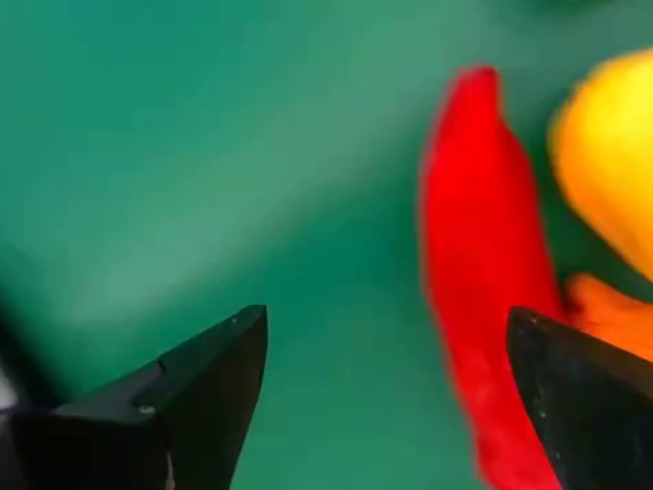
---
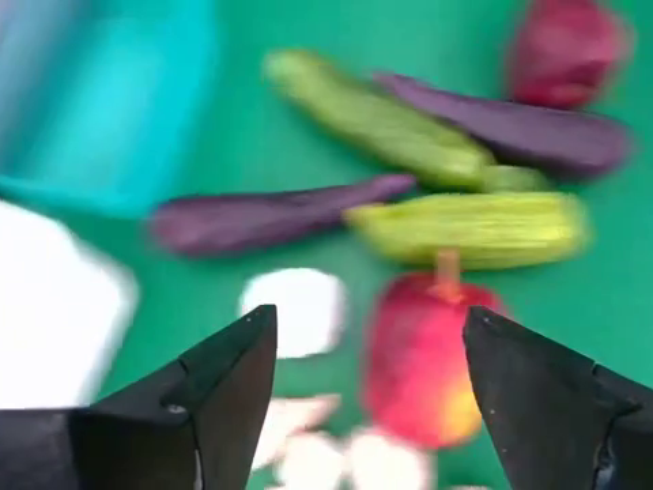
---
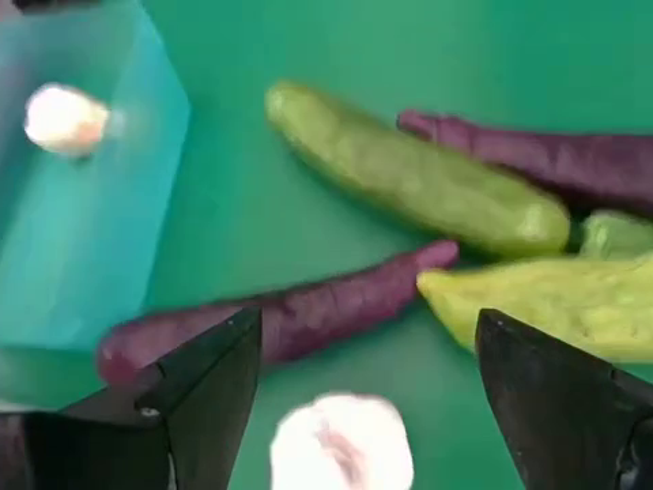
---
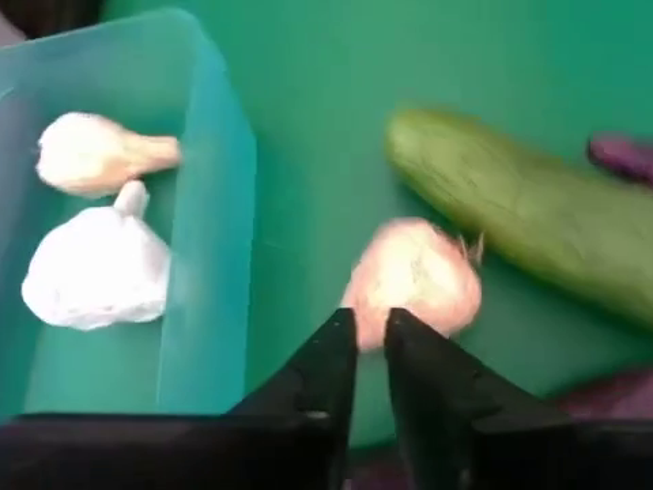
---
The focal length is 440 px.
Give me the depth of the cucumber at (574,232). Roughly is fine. about 13 cm
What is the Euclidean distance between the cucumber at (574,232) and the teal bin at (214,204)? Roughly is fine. about 13 cm
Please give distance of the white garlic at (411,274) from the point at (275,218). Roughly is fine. about 8 cm
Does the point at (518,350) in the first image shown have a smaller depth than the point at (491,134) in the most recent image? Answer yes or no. yes
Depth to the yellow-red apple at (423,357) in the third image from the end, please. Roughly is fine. about 21 cm
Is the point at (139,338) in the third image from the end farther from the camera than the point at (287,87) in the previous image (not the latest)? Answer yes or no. yes
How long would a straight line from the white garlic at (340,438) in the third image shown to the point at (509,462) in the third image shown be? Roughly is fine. about 7 cm
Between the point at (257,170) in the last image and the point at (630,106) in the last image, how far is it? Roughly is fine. about 16 cm
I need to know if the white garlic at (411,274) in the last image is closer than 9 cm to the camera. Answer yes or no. no
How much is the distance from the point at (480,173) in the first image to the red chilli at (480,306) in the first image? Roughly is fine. about 4 cm
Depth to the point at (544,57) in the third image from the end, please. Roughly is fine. about 26 cm
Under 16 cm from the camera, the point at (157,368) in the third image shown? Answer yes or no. yes
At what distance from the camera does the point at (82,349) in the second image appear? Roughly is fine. about 25 cm
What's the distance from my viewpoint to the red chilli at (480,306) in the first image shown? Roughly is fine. about 12 cm
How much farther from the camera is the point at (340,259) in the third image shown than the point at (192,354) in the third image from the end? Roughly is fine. 15 cm
